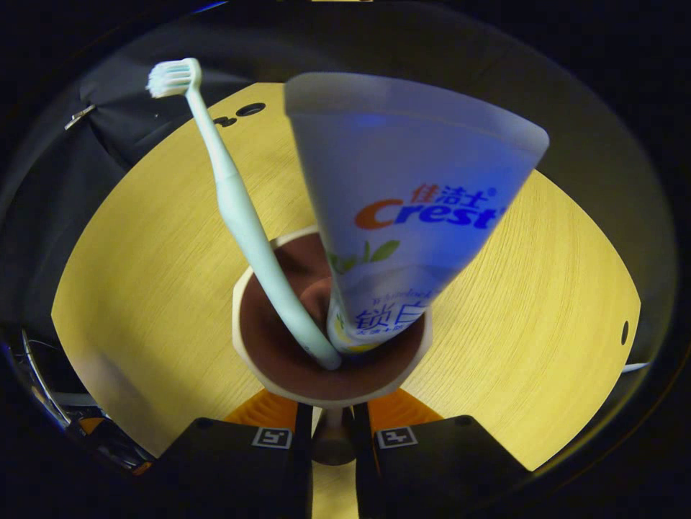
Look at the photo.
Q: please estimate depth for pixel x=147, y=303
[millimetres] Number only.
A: 181
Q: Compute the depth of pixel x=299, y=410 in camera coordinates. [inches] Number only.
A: 3.2
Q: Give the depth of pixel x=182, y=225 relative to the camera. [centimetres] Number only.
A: 21.5
